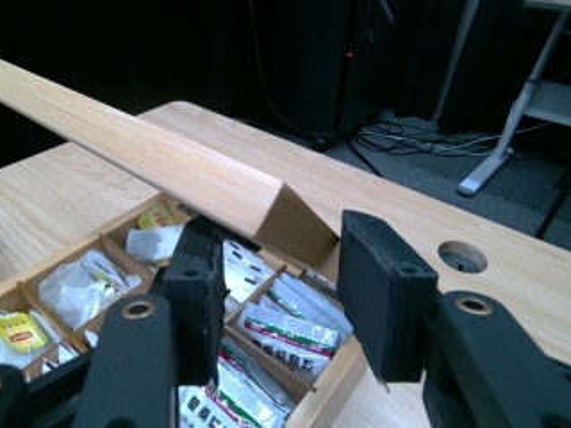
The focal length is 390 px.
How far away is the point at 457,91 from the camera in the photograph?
2.14 meters

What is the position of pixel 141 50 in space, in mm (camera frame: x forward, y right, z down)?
(1280, -490, -557)

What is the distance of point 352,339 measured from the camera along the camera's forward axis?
0.25 m

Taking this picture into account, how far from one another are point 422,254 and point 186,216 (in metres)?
0.25

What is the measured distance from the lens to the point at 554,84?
1.77 meters

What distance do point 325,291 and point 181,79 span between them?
141.6cm

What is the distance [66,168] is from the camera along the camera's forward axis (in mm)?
516

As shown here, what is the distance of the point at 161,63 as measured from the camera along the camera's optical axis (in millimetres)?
1374

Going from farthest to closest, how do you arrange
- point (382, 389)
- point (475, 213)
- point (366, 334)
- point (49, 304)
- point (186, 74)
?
1. point (475, 213)
2. point (186, 74)
3. point (382, 389)
4. point (49, 304)
5. point (366, 334)

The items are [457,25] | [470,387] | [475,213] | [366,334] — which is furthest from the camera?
[457,25]

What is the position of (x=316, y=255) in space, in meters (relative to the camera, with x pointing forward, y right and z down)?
(0.097, 0.007, 0.010)

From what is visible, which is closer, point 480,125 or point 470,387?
point 470,387

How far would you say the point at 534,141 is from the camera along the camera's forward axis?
2.14 metres

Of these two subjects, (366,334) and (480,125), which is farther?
(480,125)

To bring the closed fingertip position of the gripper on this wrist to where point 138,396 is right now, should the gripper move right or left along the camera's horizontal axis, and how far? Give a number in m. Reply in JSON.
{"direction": "left", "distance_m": 0.018}

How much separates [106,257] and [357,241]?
0.877 feet

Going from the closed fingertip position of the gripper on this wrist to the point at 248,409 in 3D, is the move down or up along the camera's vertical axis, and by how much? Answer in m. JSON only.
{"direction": "down", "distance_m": 0.099}

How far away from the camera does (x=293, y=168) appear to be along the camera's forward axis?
553mm

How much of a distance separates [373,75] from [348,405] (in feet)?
6.43

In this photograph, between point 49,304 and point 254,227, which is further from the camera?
point 49,304

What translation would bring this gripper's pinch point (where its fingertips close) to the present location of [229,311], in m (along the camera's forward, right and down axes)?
(0.158, -0.038, 0.062)

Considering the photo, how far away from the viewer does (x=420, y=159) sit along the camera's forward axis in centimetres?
199.3

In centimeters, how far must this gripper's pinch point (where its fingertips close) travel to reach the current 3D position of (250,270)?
20.2

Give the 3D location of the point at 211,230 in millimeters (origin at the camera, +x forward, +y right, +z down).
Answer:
(91, -18, 4)

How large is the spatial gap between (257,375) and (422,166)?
1.84 m

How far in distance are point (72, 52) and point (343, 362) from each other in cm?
119.0

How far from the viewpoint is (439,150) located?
6.793ft
